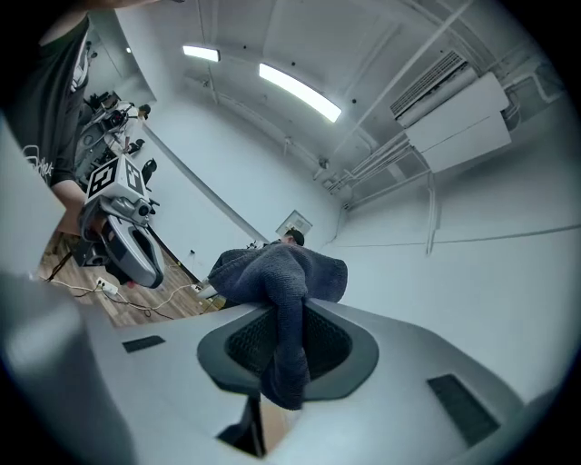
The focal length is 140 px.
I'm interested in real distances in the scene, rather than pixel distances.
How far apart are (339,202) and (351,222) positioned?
1.868 feet

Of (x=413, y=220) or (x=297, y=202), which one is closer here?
(x=413, y=220)

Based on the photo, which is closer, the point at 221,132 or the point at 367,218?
the point at 367,218

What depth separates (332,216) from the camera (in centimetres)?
267.3

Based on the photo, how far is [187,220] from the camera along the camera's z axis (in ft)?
7.362

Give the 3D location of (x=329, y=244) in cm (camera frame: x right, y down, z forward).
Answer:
(77.9, 26.6, 258.6)

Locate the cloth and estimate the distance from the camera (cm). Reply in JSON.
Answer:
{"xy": [277, 281], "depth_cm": 9.2}

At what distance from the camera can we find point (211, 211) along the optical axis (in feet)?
7.678

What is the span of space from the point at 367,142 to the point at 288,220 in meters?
1.787

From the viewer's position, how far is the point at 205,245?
228.7cm

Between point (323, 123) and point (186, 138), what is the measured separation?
9.283 ft

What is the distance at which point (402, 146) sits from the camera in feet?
3.804

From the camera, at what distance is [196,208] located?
2.288m

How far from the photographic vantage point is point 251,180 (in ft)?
8.037

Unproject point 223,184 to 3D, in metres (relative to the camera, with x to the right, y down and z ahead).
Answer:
(-1.221, -0.869, 2.361)

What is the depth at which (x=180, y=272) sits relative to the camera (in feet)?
6.660

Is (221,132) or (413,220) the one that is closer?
(413,220)

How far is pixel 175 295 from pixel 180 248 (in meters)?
1.021
